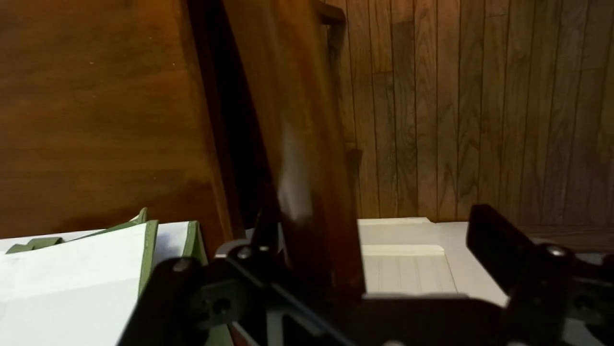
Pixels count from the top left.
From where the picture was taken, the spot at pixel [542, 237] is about 101.1 centimetres away.
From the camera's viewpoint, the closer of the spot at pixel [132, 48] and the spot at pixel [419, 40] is the spot at pixel [132, 48].
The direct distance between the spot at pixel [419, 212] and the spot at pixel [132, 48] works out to 93.4 centimetres.
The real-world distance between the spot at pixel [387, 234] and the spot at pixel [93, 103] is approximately 81.9 centimetres.
